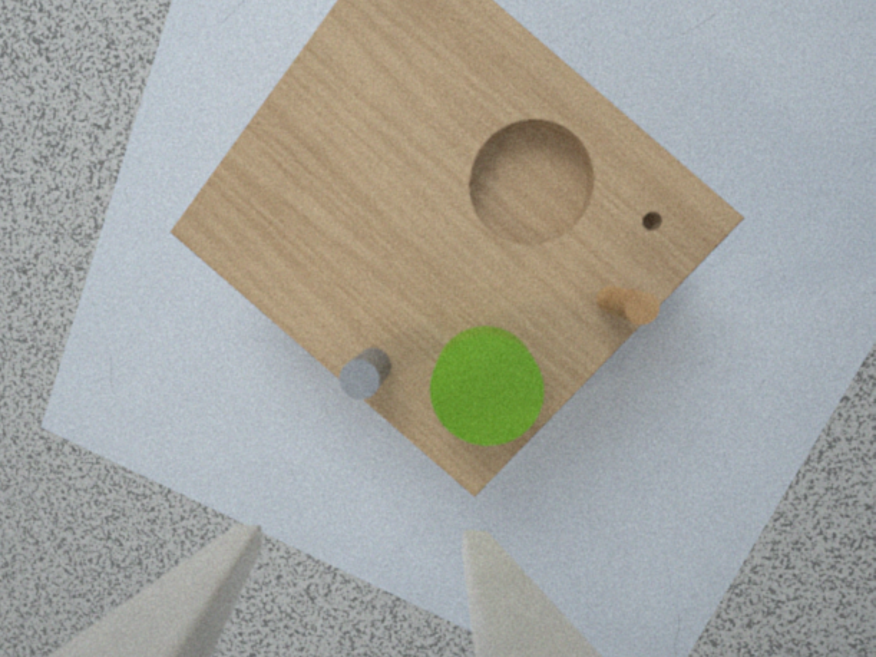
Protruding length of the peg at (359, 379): 2 centimeters
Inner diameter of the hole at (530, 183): 3 centimeters
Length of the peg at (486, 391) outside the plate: 2 centimeters
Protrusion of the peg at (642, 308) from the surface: 3 centimeters
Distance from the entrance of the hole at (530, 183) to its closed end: 1 centimeter
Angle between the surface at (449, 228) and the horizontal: 0°
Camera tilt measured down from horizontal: 81°
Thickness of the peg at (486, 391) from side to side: 3 centimeters
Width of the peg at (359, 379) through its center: 1 centimeter
